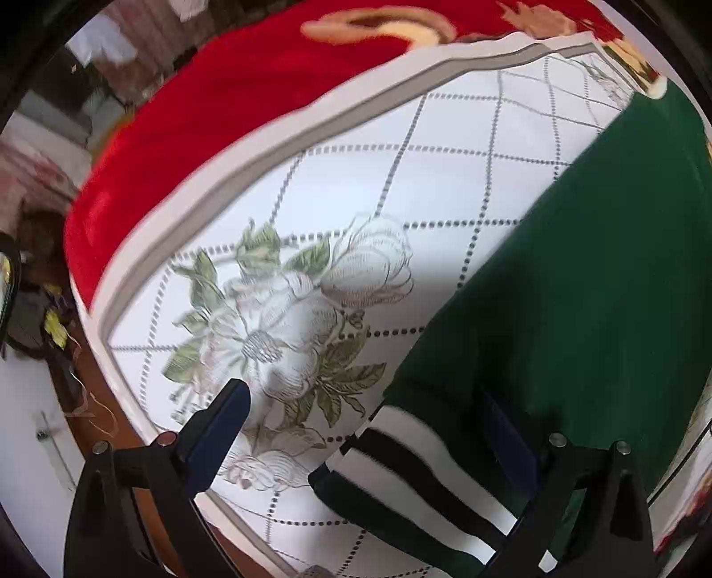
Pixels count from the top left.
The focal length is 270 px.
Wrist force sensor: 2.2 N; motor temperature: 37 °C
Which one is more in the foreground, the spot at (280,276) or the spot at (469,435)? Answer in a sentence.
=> The spot at (469,435) is closer to the camera.
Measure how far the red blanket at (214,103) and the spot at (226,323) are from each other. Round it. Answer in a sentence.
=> They're about 17 centimeters apart.
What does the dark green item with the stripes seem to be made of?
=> Soft knitted or woven fabric
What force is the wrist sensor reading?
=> 2.2 N
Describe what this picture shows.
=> An open gripper is over a dark green cloth item with white and black stripes, lying on a white flower-printed mat with a red patterned cloth beneath it.
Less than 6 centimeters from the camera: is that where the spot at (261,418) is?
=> no
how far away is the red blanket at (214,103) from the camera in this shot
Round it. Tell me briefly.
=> 15 centimeters or so.
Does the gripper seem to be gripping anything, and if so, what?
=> No, its fingers are apart
